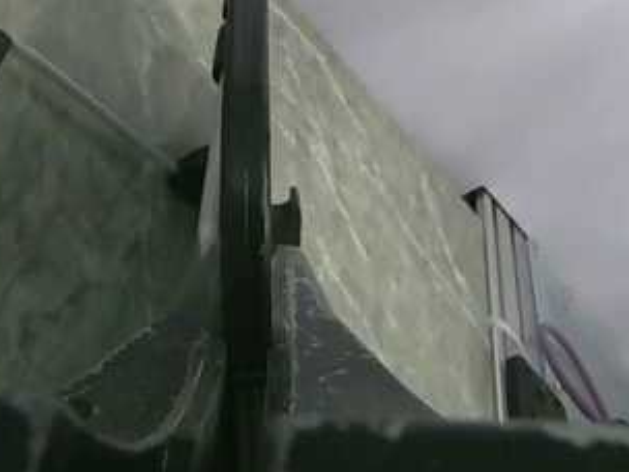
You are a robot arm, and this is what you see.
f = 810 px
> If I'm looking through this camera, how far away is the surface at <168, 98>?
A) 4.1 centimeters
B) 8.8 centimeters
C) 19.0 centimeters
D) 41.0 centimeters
D
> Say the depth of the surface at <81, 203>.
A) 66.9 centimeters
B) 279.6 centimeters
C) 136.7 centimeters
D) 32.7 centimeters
D
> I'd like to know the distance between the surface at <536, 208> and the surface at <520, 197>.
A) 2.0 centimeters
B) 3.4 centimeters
A
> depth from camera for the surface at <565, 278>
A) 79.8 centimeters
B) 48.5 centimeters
A
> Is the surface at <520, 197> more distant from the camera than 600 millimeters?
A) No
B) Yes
B
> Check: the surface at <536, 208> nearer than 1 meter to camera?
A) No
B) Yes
B
